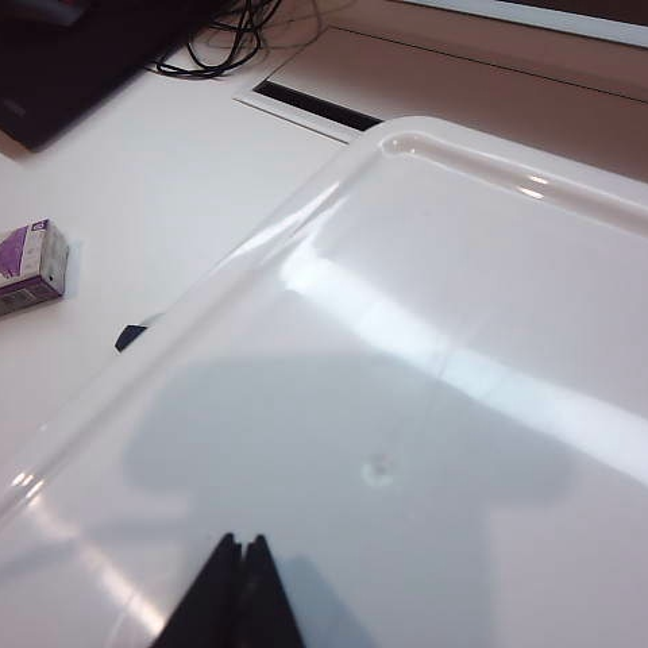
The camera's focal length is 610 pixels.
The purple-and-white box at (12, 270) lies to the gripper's left.
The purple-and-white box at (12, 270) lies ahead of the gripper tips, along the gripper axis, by 28.7 cm.
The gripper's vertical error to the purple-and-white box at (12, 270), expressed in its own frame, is 9.6 cm down.
